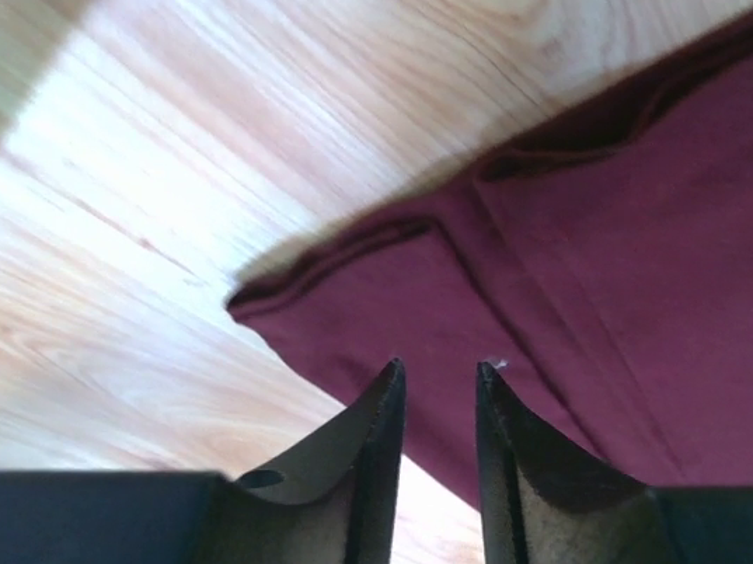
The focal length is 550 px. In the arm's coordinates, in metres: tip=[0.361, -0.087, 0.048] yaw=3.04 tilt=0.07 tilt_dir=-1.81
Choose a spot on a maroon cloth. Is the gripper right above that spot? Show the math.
Maroon cloth: at (665, 256)
Spot straight below the gripper: (438, 298)
Gap right in the picture: about 0.064 m
Gap up in the picture: about 0.020 m
Picture right, in the arm's axes = (cos(yaw), sin(yaw)) = (cos(3.04), sin(3.04)) = (-0.995, 0.101)
Picture up, in the arm's axes = (-sin(yaw), cos(yaw)) = (-0.101, -0.995)
Move = gap right * picture right + gap up * picture up = 0.064 * (-0.995, 0.101) + 0.020 * (-0.101, -0.995) = (-0.066, -0.013) m
Target = tip + move = (0.361, -0.087) + (-0.066, -0.013) = (0.295, -0.100) m
Distance to move = sqrt((-0.066)^2 + (-0.013)^2) = 0.067 m
Lined up (within 0.02 m)? 0.067 >= 0.02, so no
